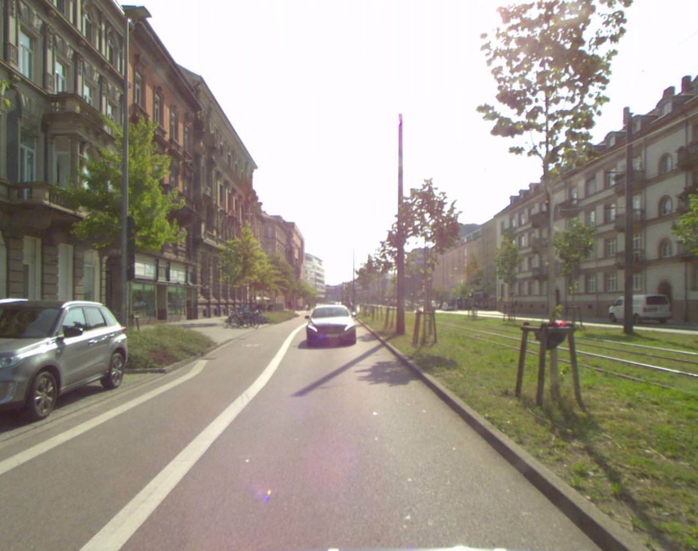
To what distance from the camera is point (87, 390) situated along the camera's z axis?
7.71 m

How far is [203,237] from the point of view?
38.8m

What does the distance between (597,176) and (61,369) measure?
50.9 meters

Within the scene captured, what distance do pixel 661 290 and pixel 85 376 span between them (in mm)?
41314

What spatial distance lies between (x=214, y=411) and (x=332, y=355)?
7.66 meters

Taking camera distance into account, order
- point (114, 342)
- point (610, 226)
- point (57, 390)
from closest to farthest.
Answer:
point (57, 390) < point (114, 342) < point (610, 226)

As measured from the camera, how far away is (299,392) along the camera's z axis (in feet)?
29.8

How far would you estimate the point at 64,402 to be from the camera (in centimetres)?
700

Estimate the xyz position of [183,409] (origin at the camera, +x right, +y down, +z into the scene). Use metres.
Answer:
(-2.72, 2.20, 7.79)

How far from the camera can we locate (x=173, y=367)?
12061 mm

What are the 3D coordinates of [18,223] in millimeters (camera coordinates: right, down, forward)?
(-11576, -1779, 16876)

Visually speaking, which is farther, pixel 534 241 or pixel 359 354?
pixel 534 241

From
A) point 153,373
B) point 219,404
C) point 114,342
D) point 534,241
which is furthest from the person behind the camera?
point 534,241

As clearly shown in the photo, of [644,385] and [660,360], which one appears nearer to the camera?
[644,385]

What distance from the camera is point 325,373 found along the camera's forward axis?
1142 centimetres

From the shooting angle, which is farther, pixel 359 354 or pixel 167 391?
pixel 359 354

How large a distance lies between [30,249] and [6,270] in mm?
1990

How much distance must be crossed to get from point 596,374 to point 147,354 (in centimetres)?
1052

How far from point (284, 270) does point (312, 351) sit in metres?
39.9

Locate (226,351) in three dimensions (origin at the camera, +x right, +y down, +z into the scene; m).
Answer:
(-4.39, 2.73, 17.12)

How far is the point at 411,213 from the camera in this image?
16718 millimetres

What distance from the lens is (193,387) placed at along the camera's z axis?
1002cm

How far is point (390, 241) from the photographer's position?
26.3 m
